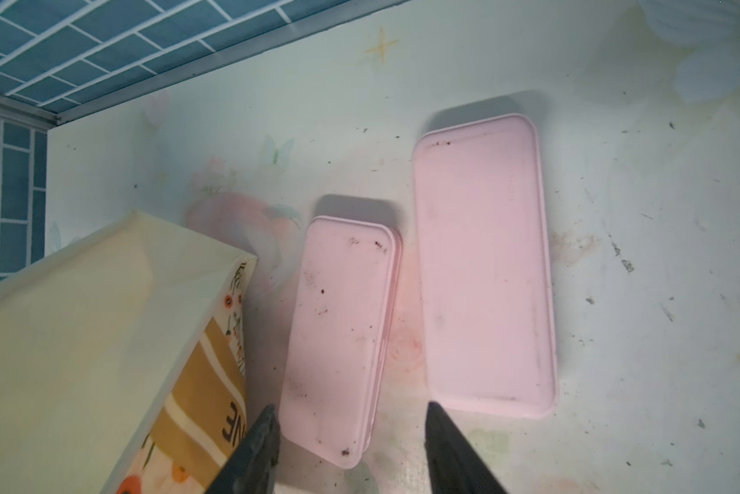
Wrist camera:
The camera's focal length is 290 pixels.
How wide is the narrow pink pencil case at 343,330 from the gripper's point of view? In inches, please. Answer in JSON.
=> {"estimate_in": 3.5}
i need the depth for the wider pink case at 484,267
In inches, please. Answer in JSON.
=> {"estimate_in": 8.5}
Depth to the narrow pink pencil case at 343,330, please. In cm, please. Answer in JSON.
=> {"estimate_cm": 25.9}
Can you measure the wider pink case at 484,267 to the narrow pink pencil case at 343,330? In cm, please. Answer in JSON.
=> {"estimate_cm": 12.4}
